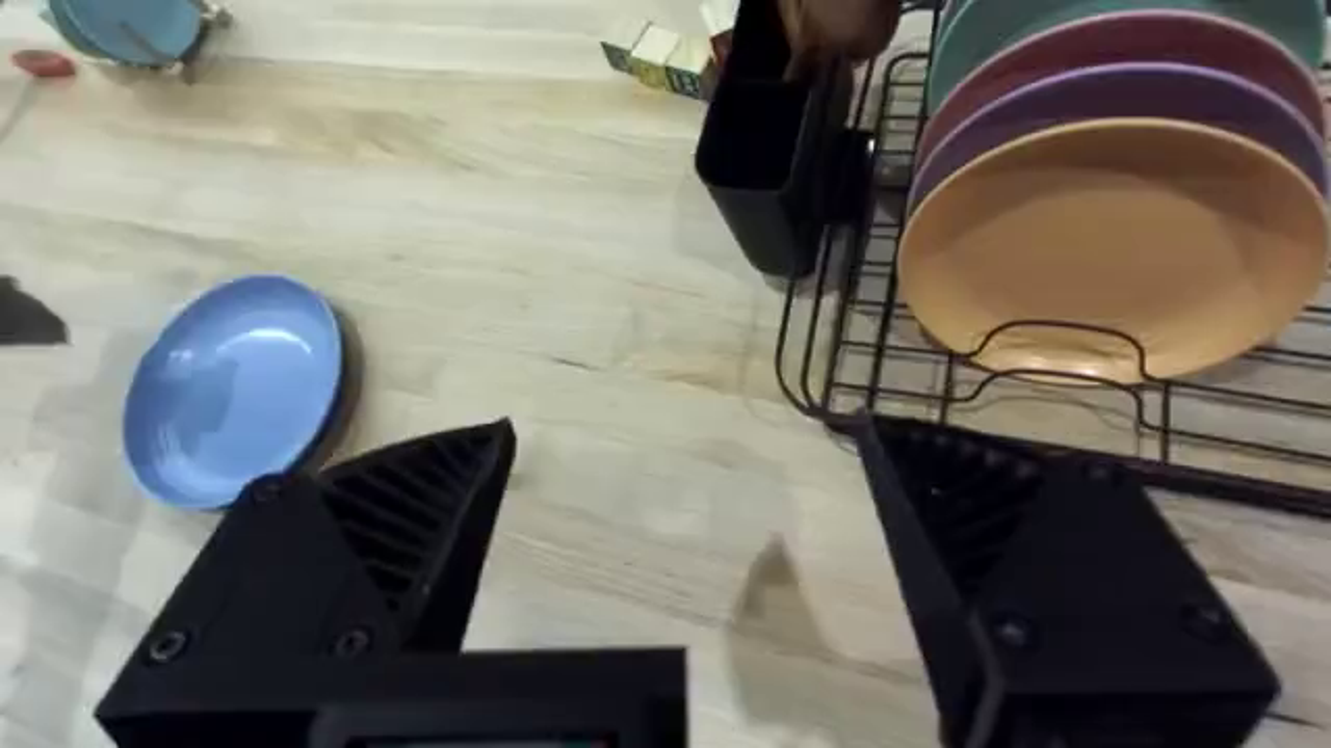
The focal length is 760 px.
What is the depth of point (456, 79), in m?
0.634
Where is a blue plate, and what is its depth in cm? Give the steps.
Pixel: (236, 389)
Opposite edges: (124, 447), (342, 331)
Span in the image = sqrt((342 - 124)^2 + (447 - 331)^2) = 247 px
Physical span: about 18.2 cm
Depth = focal length * physical span / span in the image = 760 * 18.2 / 247 = 56.0 cm
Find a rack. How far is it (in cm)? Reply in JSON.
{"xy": [1082, 395], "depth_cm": 42.8}
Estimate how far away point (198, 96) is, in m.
0.706
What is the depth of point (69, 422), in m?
0.597
